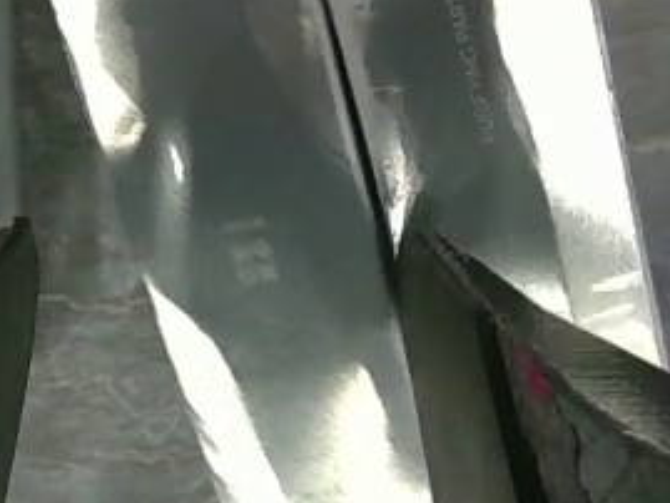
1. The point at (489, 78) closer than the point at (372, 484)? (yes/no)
Yes.
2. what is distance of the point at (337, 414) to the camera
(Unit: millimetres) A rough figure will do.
160
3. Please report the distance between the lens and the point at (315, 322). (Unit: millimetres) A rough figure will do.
152
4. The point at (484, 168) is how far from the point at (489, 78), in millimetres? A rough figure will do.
13
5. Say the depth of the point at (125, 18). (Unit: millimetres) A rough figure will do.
132
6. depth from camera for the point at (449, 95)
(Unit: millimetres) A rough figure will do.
140
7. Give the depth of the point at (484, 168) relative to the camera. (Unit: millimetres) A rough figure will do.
144
